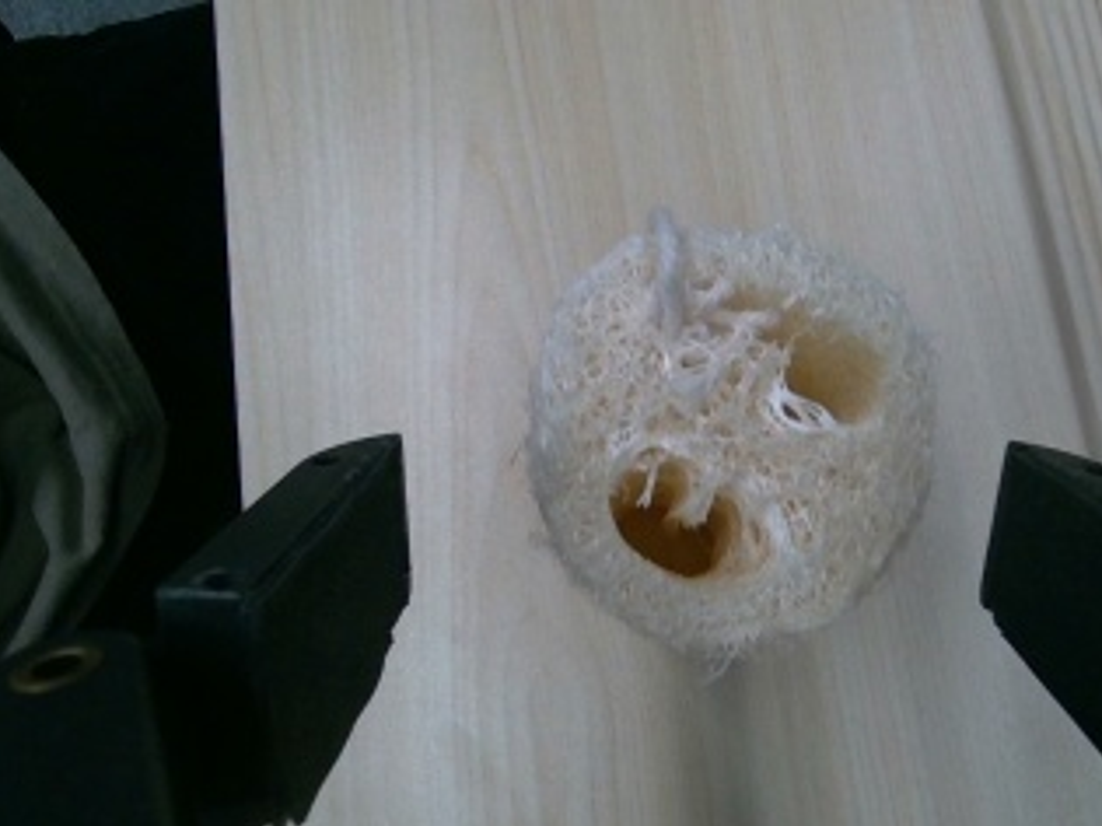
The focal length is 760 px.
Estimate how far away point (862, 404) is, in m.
0.11
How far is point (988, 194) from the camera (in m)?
0.19
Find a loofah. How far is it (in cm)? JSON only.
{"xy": [729, 446], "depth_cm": 10.7}
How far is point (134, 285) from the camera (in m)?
0.31
